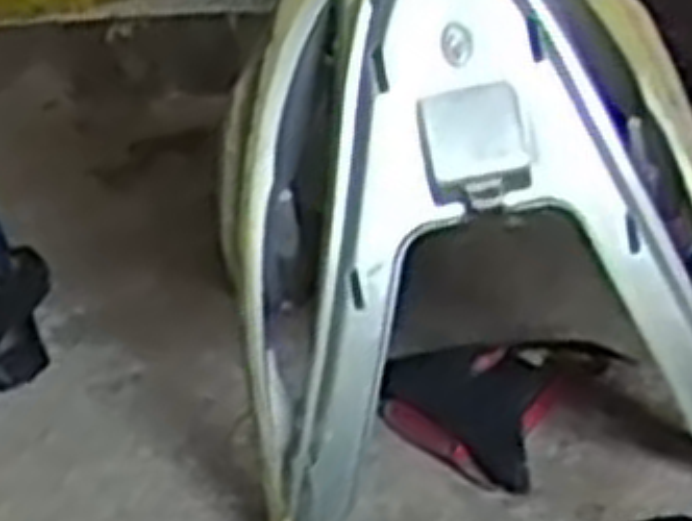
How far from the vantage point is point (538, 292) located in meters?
1.39

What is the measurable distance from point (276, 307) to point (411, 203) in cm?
14.8

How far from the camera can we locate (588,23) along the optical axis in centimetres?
113.1

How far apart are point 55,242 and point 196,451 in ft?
1.76

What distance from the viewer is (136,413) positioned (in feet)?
4.63

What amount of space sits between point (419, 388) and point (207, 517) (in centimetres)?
21.7

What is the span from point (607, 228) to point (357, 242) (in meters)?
0.18

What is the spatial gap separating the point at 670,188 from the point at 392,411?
313 millimetres

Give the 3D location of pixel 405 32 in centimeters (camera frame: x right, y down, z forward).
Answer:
(4.1, -15.5, 109.9)

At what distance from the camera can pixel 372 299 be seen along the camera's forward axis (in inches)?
43.79

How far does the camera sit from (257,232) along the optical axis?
117.6cm

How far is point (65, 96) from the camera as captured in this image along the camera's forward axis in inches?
85.18

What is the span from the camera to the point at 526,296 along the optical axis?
4.580ft

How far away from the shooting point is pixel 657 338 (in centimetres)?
117.9

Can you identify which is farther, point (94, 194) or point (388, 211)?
point (94, 194)

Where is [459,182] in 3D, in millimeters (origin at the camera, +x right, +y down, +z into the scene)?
(79, -54, 1117)

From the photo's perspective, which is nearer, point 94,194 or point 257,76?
point 257,76

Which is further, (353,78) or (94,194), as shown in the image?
(94,194)

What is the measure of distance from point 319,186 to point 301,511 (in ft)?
0.79

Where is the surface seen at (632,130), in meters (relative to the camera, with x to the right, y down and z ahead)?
(0.213, -0.096, 1.190)

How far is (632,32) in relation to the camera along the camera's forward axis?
45.79 inches
